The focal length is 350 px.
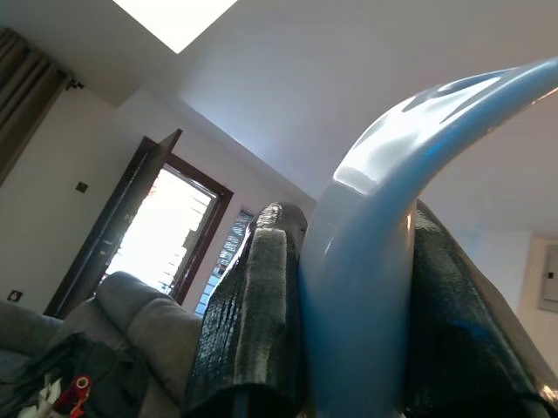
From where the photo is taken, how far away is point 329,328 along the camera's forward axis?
0.197 feet

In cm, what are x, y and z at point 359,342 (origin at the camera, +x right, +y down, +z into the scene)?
(1.3, 2.3, 5.9)

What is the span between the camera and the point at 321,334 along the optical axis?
6.1 cm

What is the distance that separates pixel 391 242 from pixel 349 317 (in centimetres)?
1.4

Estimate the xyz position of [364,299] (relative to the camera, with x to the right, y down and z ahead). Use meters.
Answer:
(0.014, 0.016, 0.058)

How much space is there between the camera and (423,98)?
0.07m

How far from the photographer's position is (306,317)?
0.06 meters

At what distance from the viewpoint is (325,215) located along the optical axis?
6.4 centimetres

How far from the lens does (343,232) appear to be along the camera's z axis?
59 mm

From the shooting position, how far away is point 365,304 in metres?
0.06

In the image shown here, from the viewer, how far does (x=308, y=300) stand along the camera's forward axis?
0.06 metres

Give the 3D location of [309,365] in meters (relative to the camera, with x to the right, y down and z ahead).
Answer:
(0.005, 0.029, 0.062)

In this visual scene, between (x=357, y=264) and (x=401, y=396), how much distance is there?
0.080 ft

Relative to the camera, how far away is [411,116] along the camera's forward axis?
0.217 ft
